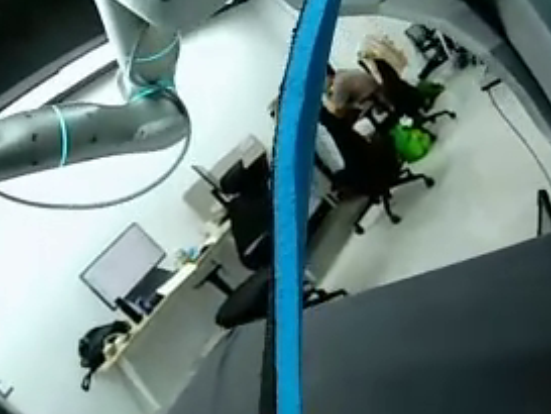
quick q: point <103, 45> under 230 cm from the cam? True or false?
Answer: False
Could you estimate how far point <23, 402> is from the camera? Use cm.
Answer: Relative to the camera, point <23, 402> sits at a depth of 227 cm.
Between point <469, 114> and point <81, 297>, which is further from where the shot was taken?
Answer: Of point <81, 297> and point <469, 114>, the more distant from the viewpoint is point <469, 114>.
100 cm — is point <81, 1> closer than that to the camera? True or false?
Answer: False
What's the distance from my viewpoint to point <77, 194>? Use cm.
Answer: The camera sees point <77, 194> at a depth of 302 cm.
